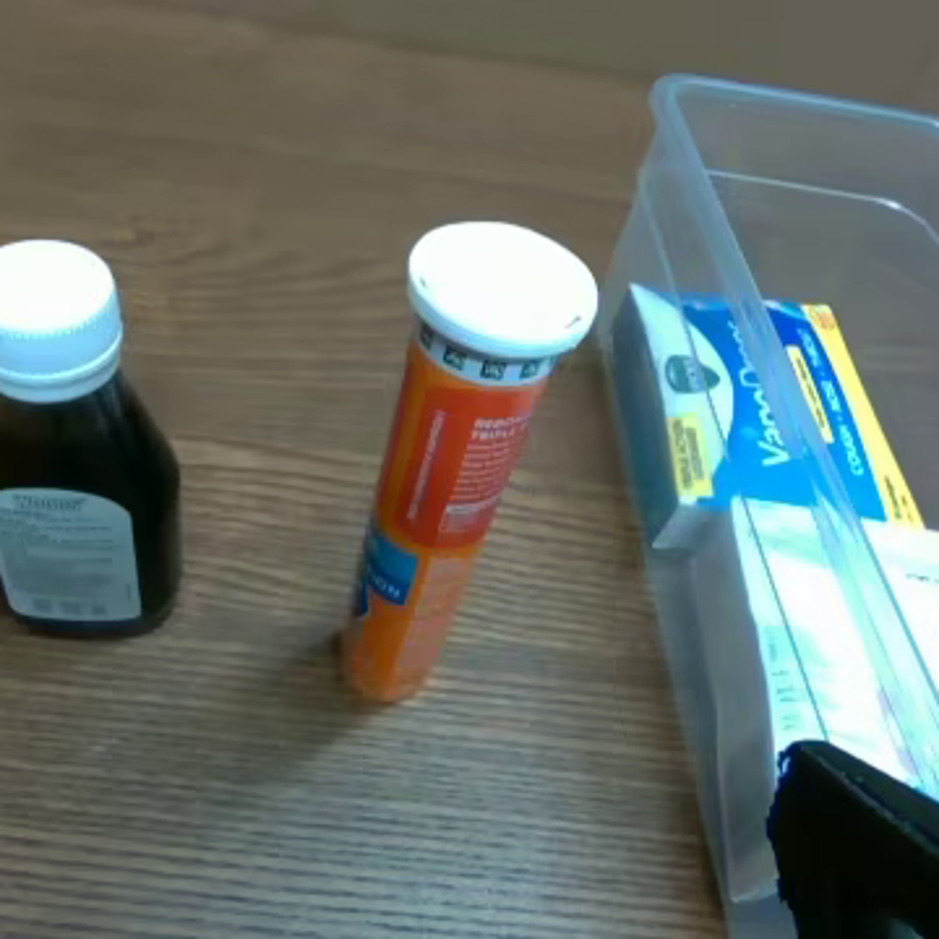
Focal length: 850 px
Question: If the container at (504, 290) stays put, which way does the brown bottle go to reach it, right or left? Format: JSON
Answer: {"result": "right"}

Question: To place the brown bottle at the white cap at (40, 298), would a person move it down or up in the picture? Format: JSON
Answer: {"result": "up"}

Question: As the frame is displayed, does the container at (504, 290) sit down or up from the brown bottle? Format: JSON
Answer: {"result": "up"}

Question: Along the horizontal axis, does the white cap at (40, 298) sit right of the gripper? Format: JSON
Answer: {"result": false}

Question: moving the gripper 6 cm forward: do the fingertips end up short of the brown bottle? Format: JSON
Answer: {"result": true}

